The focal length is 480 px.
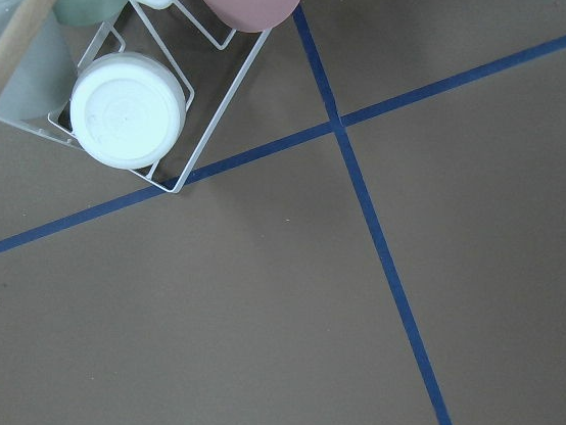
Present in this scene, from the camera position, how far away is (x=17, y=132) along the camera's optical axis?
427 millimetres

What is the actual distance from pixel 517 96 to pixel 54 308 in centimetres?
43.9

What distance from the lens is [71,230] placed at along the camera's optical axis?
1.385ft

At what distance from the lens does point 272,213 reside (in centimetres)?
41.0

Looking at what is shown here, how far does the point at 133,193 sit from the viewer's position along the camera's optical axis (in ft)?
1.373

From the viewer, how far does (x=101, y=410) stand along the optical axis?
417 millimetres

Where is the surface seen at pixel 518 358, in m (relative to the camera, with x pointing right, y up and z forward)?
(0.194, -0.120, 0.392)

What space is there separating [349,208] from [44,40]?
25.7 cm

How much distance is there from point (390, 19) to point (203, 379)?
34.8cm

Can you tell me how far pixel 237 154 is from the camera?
413 mm

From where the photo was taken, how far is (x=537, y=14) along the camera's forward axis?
1.300ft

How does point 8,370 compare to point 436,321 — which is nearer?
point 436,321

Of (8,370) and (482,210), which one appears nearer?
(482,210)

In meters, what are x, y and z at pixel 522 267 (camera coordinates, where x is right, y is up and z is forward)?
(0.198, -0.045, 0.394)

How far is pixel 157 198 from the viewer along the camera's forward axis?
1.368 feet

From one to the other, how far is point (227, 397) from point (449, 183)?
0.263m

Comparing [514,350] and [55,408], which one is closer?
[514,350]

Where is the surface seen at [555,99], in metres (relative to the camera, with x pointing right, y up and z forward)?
(0.226, 0.094, 0.394)

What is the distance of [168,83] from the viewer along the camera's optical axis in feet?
0.863

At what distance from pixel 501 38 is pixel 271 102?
0.658 ft

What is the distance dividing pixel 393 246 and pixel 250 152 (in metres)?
0.146
